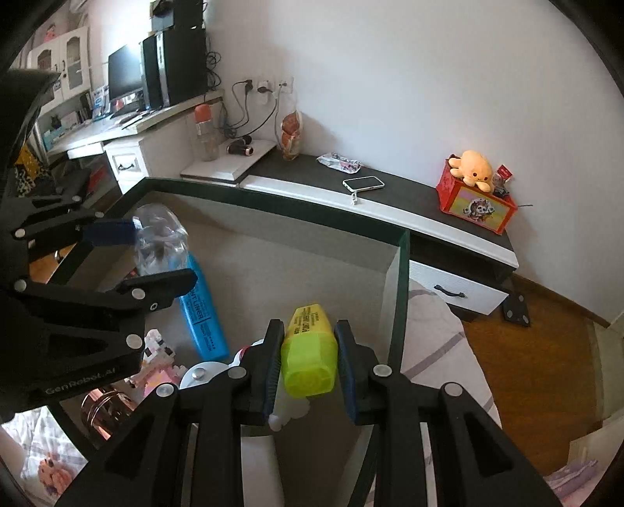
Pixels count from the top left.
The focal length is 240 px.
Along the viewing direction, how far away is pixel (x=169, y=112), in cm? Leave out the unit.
66.8

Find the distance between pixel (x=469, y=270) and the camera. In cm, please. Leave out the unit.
79.2

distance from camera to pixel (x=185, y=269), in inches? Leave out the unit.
4.9

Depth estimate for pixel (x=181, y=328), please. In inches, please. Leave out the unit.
6.4

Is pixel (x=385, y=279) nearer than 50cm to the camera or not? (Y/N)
Y

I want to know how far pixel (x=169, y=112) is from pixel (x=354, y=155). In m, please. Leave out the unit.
0.809

